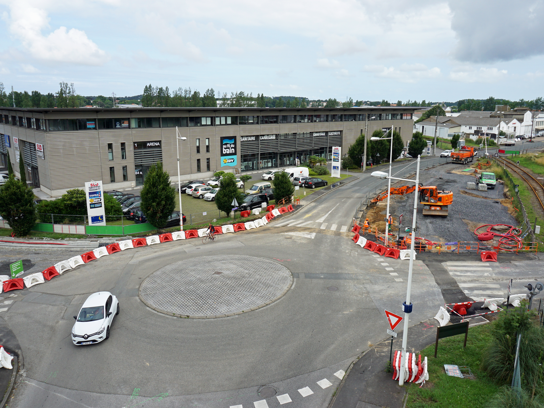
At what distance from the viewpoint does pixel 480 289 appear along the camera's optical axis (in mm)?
20268

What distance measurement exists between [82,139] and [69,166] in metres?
3.38

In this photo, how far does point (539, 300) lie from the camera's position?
1856 centimetres

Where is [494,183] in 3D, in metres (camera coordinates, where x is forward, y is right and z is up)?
(47.07, 27.53, 2.52)

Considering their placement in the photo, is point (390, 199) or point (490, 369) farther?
point (390, 199)

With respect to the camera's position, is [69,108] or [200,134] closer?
[69,108]

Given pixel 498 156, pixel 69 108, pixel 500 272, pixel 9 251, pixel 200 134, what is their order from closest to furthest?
pixel 500 272, pixel 9 251, pixel 69 108, pixel 200 134, pixel 498 156

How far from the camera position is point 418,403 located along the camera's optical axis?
38.1 ft

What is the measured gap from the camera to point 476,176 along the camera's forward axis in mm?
51847

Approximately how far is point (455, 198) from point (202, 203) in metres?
27.3

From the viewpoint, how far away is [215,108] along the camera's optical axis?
5318 cm

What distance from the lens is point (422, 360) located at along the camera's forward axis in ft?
45.0

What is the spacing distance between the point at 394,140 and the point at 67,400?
63090 millimetres

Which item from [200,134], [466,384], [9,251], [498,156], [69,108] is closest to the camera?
[466,384]

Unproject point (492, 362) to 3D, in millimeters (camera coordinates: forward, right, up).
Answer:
(12561, 7277, -5248)

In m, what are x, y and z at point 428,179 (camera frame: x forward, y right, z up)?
(52.70, 21.61, 3.44)

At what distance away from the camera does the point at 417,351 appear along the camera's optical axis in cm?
1468

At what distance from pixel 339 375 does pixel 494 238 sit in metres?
20.9

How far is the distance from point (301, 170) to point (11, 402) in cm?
4332

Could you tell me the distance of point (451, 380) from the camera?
12.6m

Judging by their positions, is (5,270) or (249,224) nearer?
(5,270)

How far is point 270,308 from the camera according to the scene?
18.3 m

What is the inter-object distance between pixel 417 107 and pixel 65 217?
6734cm
